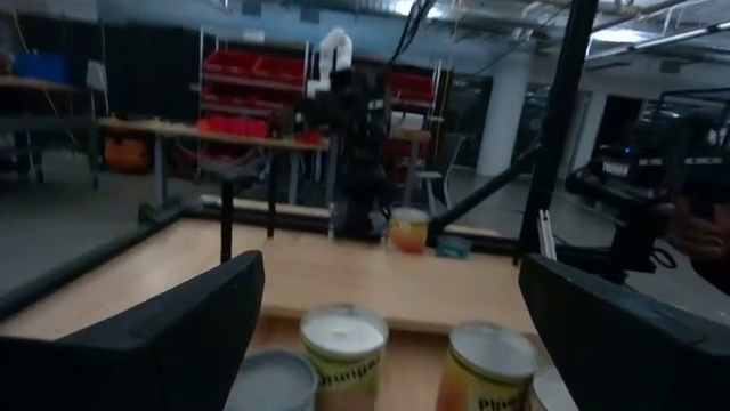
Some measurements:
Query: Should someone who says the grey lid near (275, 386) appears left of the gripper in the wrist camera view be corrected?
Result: no
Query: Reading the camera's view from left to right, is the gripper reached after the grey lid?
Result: yes
